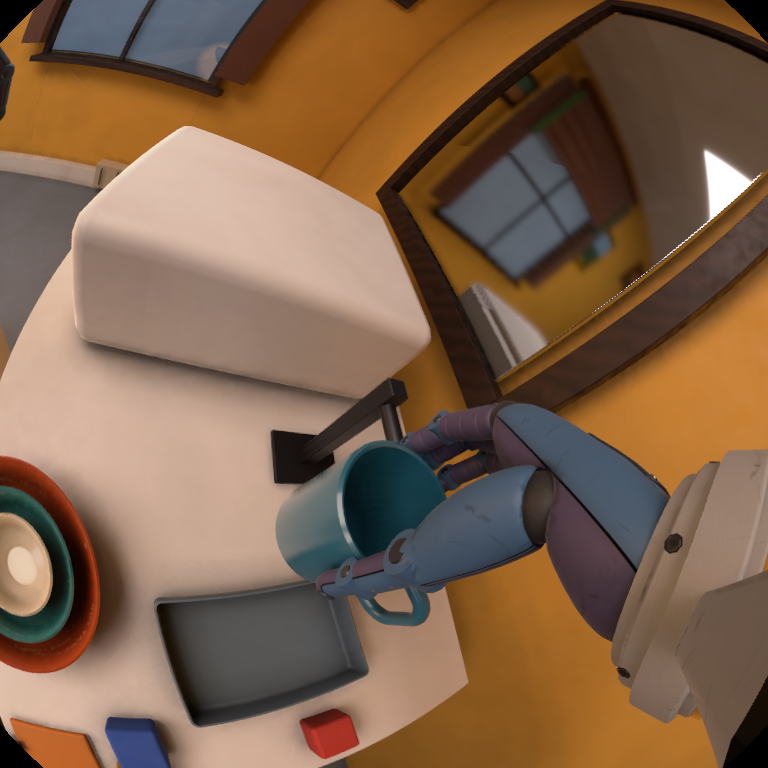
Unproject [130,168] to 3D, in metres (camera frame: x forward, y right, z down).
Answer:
(0.193, -0.272, -0.231)

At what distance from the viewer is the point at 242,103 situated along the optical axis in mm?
1123

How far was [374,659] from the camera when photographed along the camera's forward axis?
27.9 cm

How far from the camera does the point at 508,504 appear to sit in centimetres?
7.6

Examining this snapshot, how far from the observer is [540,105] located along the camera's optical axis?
0.483m

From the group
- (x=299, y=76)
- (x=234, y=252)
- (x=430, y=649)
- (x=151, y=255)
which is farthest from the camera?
(x=299, y=76)

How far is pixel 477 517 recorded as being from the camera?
8.0 centimetres

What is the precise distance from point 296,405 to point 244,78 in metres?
1.789

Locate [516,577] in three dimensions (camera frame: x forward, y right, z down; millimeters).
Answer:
(437, 234, 341)

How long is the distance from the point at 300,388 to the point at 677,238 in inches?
25.15

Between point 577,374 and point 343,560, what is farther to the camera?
point 577,374

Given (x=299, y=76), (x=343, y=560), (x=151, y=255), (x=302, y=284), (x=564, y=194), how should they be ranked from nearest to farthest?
(x=343, y=560), (x=151, y=255), (x=302, y=284), (x=564, y=194), (x=299, y=76)

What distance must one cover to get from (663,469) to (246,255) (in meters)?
0.582

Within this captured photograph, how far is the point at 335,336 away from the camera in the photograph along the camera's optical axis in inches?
13.75

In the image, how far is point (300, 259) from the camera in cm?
29.8

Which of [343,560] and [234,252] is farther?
[234,252]

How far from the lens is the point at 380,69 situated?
3.684ft

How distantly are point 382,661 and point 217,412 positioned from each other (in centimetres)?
38.1

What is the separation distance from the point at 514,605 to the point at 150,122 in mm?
2603

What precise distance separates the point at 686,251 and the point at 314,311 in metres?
0.579

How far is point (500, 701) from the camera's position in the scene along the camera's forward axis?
1.153ft

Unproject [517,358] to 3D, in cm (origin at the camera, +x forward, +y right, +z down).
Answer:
(49.2, 22.7, -4.3)

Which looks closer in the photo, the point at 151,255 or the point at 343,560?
the point at 343,560
